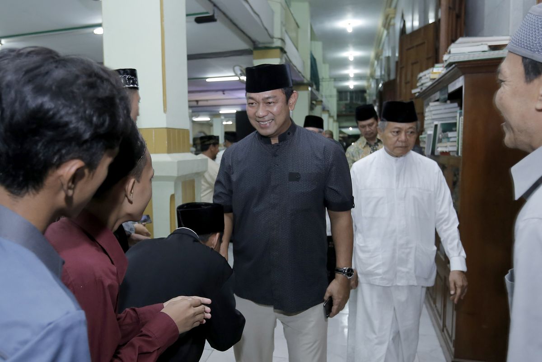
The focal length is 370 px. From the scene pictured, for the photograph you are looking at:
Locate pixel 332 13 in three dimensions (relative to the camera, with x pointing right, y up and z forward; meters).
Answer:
(1.78, 4.84, 10.62)

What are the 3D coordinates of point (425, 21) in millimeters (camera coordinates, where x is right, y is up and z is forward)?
(2369, 2438, 5625)

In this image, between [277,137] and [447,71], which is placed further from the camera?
[447,71]

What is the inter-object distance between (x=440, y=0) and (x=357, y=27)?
8.83 meters

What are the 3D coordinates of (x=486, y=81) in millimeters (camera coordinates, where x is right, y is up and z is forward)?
(1275, 586, 2172)

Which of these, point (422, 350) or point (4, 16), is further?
point (4, 16)

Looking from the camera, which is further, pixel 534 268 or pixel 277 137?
pixel 277 137

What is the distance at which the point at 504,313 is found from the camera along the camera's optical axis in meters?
2.28

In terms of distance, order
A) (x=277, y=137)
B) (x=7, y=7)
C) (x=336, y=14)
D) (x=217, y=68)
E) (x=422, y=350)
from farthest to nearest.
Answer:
1. (x=336, y=14)
2. (x=217, y=68)
3. (x=7, y=7)
4. (x=422, y=350)
5. (x=277, y=137)

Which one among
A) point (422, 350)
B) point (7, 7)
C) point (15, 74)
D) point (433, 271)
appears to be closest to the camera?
point (15, 74)

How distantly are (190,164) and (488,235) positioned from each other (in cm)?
197

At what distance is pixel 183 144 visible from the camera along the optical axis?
2.61 m

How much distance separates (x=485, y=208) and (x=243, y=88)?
10637 millimetres

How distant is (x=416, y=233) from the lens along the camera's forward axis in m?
2.12

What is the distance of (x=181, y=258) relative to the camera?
1209mm

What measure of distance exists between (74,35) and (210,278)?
5721 millimetres

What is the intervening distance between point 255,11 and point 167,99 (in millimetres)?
3142

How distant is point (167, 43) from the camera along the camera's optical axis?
2383 mm

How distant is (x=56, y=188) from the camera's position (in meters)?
0.50

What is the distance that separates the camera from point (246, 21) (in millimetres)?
5117

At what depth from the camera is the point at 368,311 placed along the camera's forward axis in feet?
7.19

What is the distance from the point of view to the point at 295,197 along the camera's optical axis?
1.61 metres

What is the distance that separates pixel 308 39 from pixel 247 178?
355 inches
